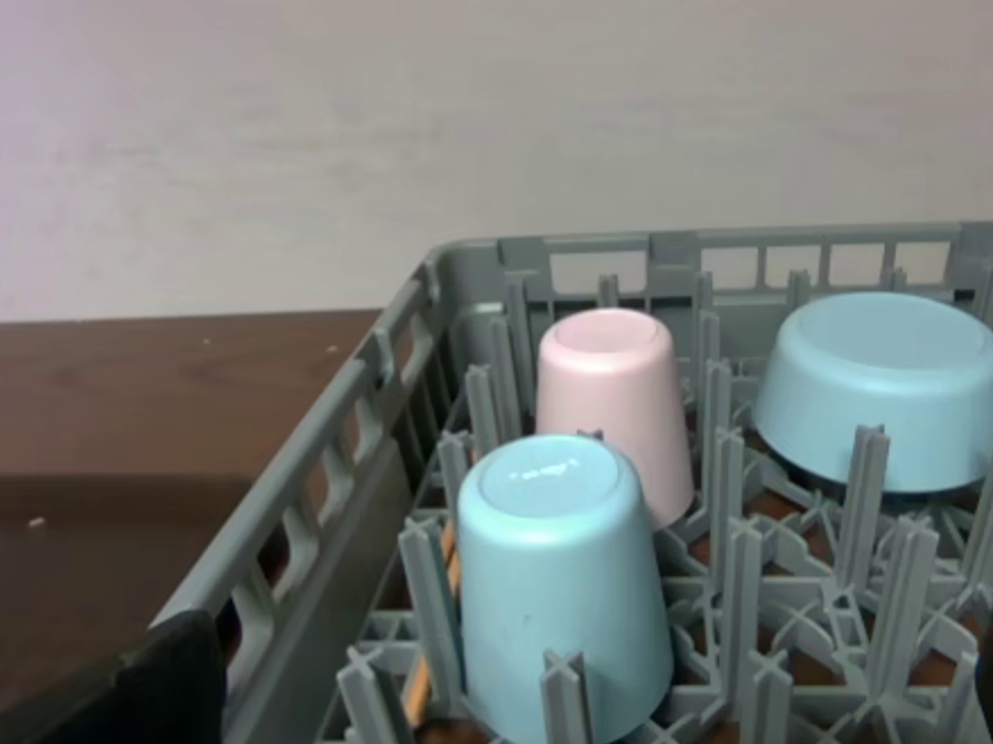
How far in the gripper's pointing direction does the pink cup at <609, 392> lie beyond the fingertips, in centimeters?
19.8 cm
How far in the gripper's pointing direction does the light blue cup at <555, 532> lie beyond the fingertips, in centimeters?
10.2 cm
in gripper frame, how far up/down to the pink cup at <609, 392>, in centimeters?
down by 4.7 cm
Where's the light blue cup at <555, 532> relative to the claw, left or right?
left
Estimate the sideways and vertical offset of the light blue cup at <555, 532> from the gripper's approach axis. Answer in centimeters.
left by 1.5 cm and down by 4.8 cm
